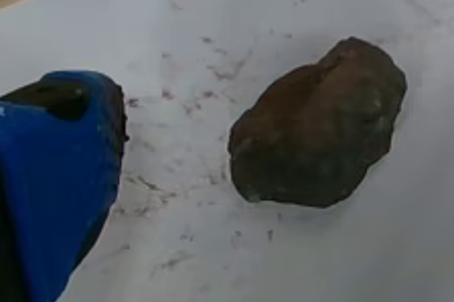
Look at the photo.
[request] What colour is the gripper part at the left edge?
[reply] Mostly blue
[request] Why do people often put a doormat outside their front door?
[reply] It lets people wipe dirt off their shoes before coming inside.
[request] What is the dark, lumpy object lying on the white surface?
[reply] A rock
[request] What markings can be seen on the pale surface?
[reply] It has scattered reddish-brown specks and smudges.
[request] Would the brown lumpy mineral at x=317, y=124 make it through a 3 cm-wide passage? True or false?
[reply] True
